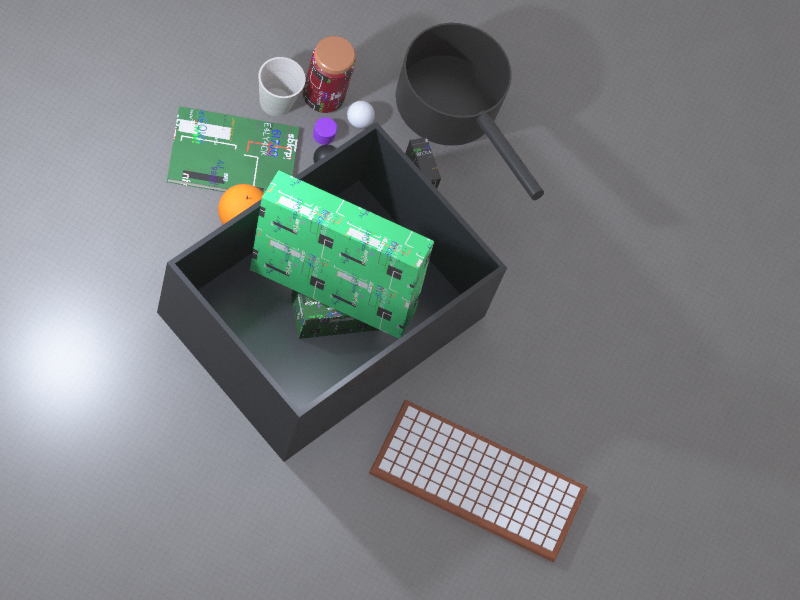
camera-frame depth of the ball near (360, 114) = 4.1 metres
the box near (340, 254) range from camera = 3.8 metres
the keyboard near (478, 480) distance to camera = 3.9 metres
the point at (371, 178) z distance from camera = 4.1 metres
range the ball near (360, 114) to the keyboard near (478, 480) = 0.6 metres
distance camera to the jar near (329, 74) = 4.1 metres
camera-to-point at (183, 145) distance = 4.1 metres
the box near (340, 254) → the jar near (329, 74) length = 0.4 metres
